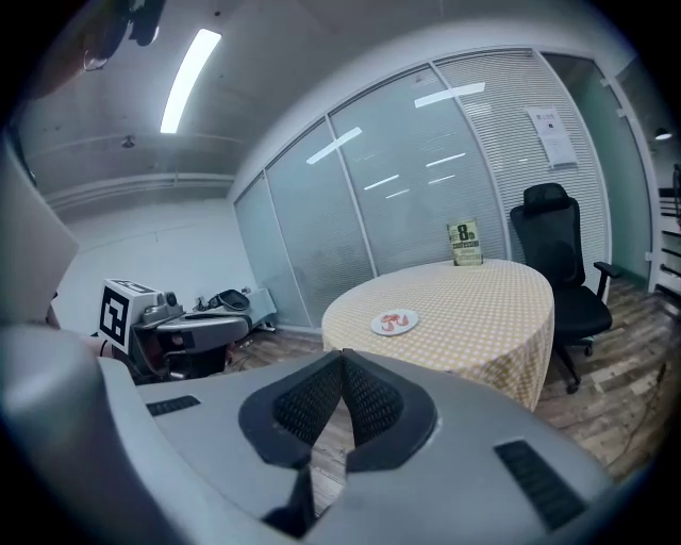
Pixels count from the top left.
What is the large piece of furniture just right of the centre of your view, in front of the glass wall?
A round table covered with a checked tablecloth.
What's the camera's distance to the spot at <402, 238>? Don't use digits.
One hundred twenty-five centimetres
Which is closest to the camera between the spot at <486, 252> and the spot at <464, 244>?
The spot at <464, 244>
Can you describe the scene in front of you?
I'm in an office-like room with a wood-look floor, frosted glass partitions and strip lights on the ceiling. A round table with a yellow and white checked cloth stands ahead, holding a white plate with reddish pieces on it and an upright item with a large 8 on its front. A black swivel chair is to the right, and another gripper-like device with a black and white marker is to the left.
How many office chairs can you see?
One office chair.
